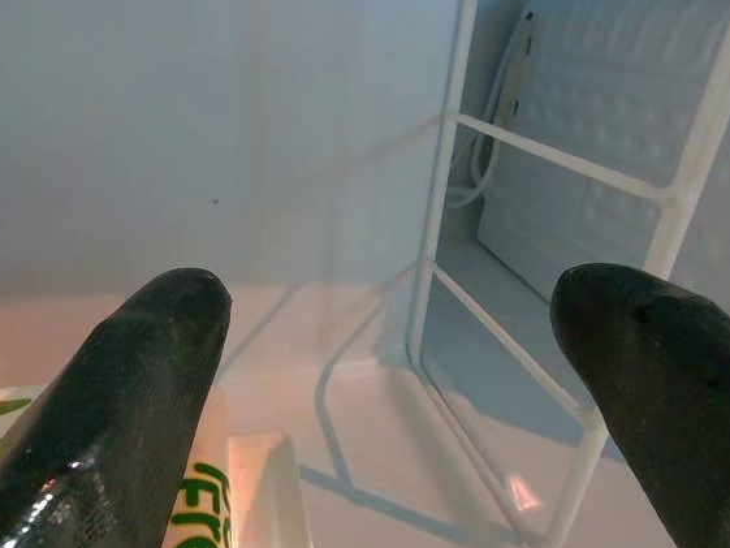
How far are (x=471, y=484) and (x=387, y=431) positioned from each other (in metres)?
0.042

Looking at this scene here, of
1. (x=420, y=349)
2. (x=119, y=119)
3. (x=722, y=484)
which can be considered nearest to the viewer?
(x=722, y=484)

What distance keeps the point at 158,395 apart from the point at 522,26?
37.3 centimetres

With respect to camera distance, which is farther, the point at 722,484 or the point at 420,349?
the point at 420,349

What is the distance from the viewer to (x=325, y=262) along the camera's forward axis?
0.245 m

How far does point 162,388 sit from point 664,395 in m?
0.067

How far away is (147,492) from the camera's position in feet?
0.217

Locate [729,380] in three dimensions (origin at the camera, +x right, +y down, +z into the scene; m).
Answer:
(0.044, 0.013, 0.064)

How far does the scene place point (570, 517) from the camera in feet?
0.601

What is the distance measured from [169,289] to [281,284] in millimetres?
157

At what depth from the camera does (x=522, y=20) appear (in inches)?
14.11

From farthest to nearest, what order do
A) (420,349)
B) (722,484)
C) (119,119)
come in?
(420,349) → (119,119) → (722,484)

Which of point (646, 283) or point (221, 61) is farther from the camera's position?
point (221, 61)

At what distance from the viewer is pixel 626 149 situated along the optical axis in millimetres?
294

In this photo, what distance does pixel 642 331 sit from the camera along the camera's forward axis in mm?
76

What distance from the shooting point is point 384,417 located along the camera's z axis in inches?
9.55

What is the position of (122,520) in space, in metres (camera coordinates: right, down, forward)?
(-0.028, 0.029, 0.061)

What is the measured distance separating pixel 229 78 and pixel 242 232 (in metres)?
0.064

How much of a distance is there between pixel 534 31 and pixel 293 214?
23.4 cm

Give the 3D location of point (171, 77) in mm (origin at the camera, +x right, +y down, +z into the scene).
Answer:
(-71, -72, 186)

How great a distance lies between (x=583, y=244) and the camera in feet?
1.078

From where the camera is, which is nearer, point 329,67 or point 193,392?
point 193,392

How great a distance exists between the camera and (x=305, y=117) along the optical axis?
21.4cm
